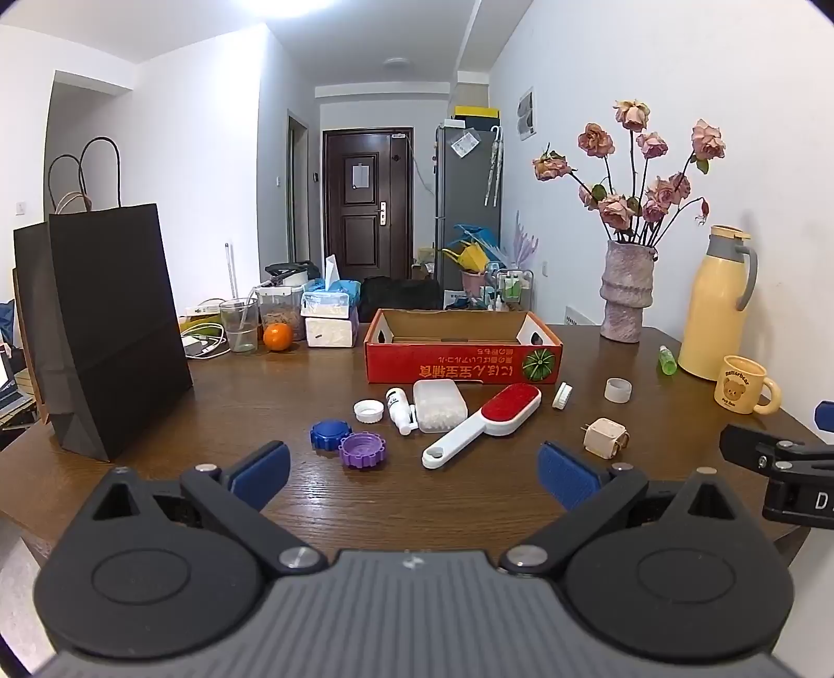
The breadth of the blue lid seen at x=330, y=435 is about 50 mm.
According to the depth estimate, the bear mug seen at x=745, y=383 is 488 mm from the camera.
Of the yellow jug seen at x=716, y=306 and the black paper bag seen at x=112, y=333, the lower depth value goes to the black paper bag.
